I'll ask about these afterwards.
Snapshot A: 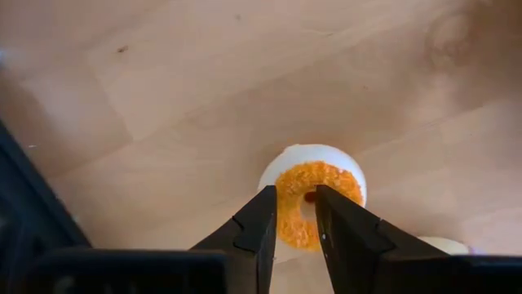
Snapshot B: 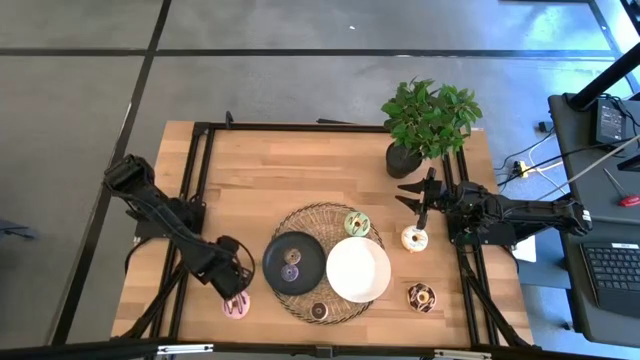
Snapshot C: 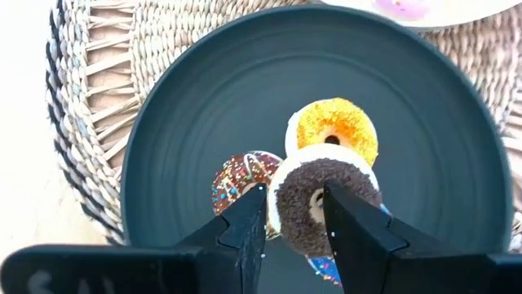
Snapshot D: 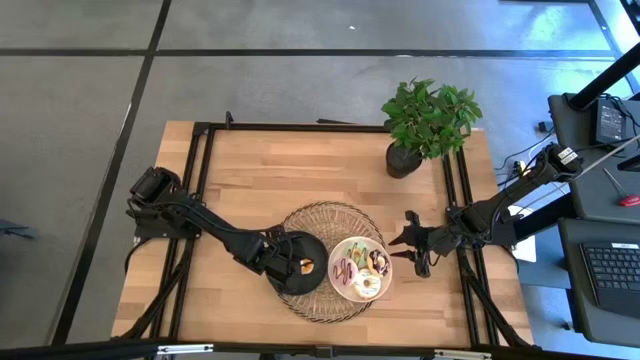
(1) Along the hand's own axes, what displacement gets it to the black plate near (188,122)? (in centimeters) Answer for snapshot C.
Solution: 5 left, 2 up, 5 forward
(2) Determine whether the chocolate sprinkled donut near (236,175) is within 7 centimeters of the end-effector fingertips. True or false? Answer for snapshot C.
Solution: True.
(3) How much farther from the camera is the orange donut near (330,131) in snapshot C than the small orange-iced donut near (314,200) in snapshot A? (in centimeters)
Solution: 5
